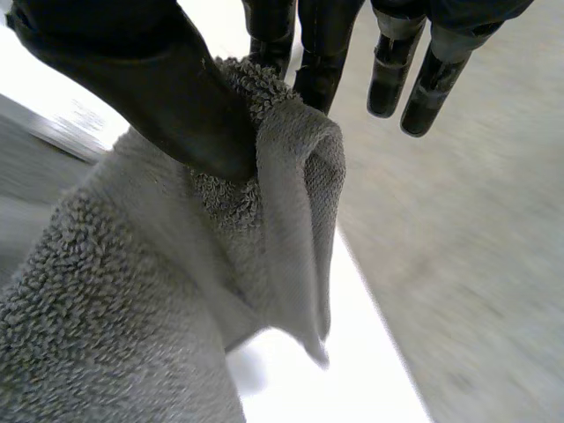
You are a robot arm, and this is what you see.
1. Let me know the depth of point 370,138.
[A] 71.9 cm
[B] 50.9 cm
[A] 71.9 cm
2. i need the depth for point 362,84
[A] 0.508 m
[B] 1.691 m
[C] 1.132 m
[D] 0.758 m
[D] 0.758 m
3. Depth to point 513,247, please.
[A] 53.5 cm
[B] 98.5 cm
[A] 53.5 cm
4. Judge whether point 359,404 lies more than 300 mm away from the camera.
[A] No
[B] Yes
[B] Yes
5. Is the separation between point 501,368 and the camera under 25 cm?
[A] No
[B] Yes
[A] No
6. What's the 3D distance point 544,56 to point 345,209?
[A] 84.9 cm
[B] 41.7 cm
[B] 41.7 cm
